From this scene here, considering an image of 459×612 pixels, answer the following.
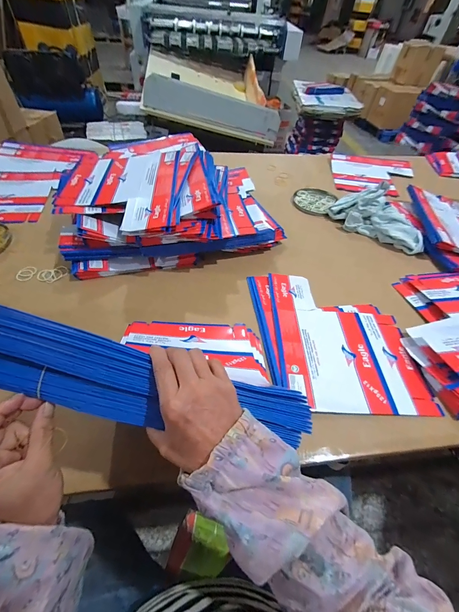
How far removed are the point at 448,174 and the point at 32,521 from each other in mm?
1624

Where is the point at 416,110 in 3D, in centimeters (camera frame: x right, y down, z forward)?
(102.7, -107.7, 147.2)

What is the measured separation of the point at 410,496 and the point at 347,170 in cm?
124.7

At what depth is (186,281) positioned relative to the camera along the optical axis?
66.3 centimetres

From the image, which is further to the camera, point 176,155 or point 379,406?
point 176,155

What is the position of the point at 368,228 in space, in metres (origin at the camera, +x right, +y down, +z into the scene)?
(0.431, -0.240, 0.828)

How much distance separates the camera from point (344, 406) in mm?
481

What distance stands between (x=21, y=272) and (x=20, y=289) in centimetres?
6.1

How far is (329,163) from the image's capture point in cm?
112.7

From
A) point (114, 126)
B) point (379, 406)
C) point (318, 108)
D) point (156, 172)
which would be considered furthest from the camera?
point (114, 126)

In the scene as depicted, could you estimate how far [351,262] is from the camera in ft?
2.51

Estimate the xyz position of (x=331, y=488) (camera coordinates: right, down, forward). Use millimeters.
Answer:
(96, 173, 254)

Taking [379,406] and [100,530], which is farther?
[100,530]

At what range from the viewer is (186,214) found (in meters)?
0.59

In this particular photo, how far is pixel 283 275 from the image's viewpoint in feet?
2.26

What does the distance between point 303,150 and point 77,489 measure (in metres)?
2.60

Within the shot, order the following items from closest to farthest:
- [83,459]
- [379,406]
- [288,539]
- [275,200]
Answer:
1. [288,539]
2. [83,459]
3. [379,406]
4. [275,200]

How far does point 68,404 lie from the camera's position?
10.71 inches

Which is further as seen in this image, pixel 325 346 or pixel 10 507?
pixel 325 346

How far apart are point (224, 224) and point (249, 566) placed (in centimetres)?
61.7

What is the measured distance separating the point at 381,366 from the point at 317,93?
88.18 inches

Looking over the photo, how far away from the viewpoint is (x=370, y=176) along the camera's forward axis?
3.539ft

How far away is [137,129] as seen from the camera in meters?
2.35
